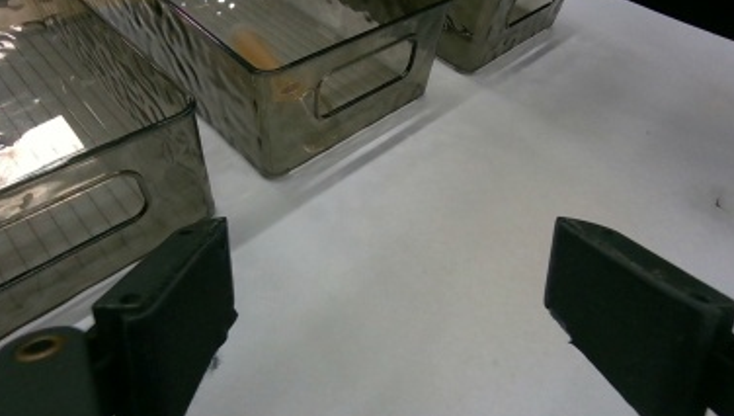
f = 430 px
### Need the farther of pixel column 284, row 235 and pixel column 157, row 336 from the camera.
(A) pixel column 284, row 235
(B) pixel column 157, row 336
A

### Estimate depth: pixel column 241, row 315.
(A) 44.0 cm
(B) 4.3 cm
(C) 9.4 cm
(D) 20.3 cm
D

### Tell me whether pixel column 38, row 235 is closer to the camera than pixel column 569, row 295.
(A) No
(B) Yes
A

